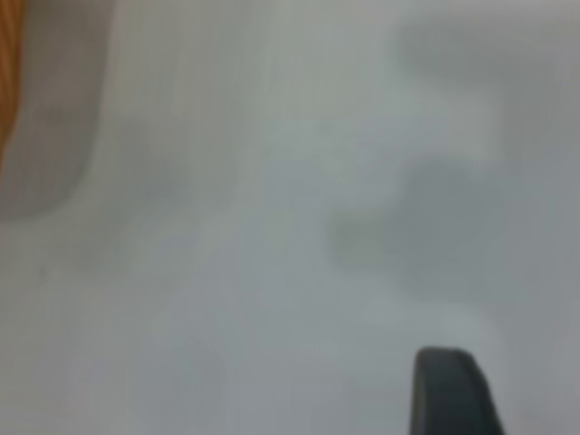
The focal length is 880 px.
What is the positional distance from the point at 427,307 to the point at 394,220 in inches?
1.52

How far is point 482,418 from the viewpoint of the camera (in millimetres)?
103

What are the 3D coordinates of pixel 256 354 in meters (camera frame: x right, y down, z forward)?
(-0.014, 0.058, 0.375)

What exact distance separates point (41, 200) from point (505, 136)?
19.4cm

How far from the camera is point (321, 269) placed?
1.204ft

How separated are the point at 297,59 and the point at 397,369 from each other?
0.442 feet

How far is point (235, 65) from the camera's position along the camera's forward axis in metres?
0.357

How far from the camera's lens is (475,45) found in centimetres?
34.9

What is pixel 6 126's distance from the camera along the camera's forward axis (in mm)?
281

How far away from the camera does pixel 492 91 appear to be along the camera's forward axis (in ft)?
1.152

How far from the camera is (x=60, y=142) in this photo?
36.7 cm

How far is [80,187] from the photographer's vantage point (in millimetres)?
369

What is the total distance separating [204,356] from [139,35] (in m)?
0.138

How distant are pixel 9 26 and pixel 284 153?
0.413 feet

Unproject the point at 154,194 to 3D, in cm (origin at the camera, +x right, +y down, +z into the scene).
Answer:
(-5.7, -1.0, 36.7)

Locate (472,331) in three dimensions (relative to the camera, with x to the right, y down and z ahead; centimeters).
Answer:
(7.4, 4.7, 36.6)

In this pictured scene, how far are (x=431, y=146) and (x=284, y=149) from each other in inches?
2.34

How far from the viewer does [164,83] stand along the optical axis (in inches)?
14.17
